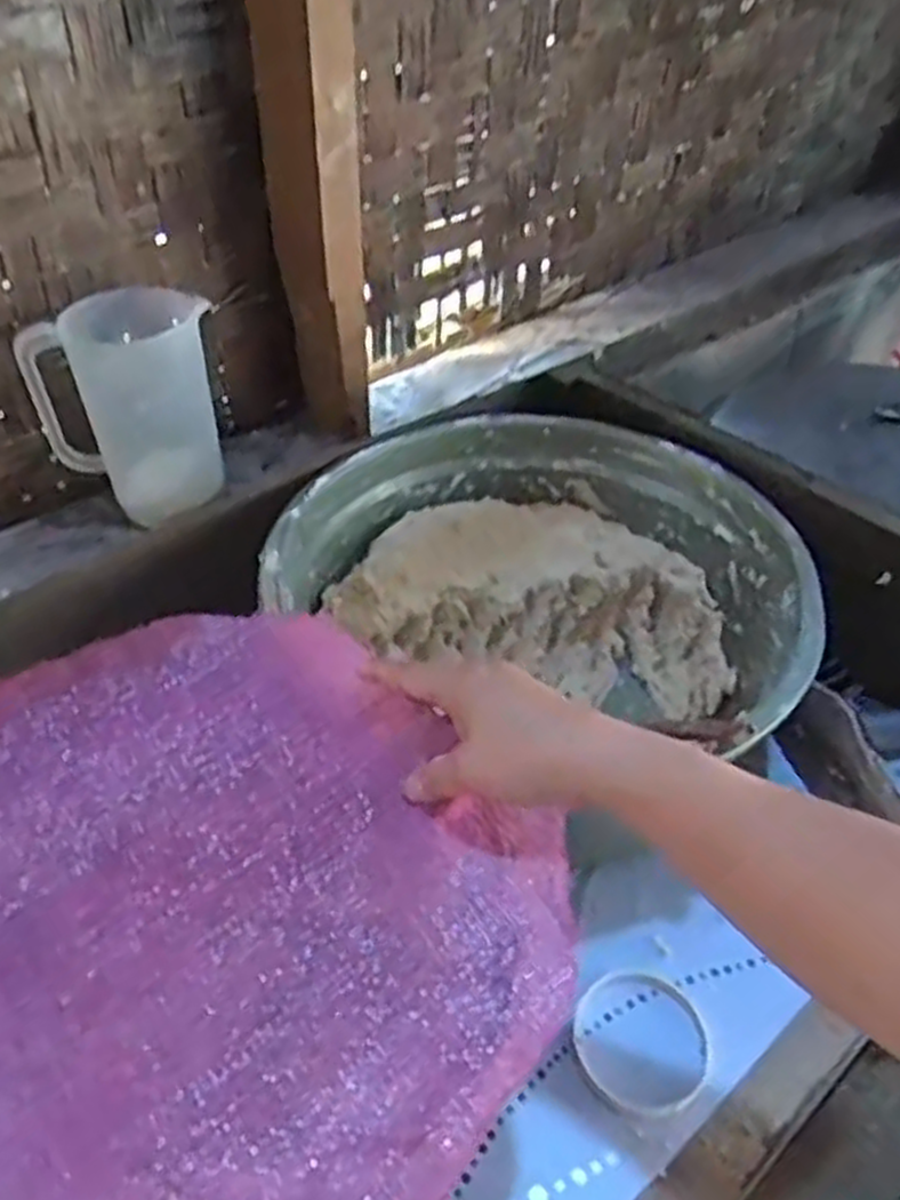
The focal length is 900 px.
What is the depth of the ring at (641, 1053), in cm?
58.7
